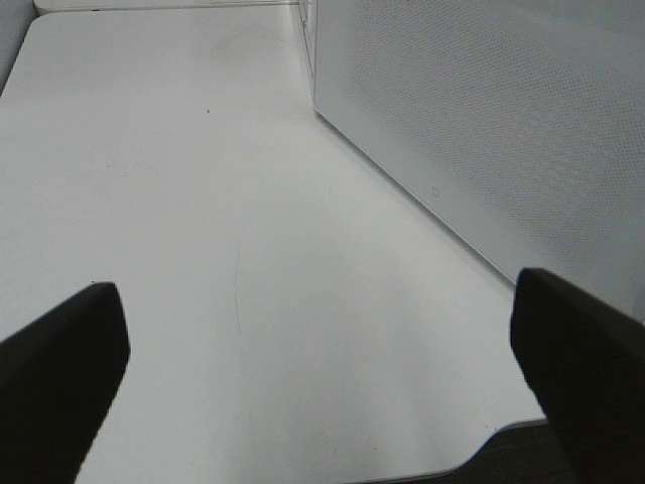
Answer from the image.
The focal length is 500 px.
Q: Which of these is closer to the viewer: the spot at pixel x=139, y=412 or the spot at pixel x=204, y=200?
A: the spot at pixel x=139, y=412
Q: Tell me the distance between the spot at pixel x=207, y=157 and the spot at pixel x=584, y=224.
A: 34.4 centimetres
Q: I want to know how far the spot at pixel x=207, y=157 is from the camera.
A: 50.5 centimetres
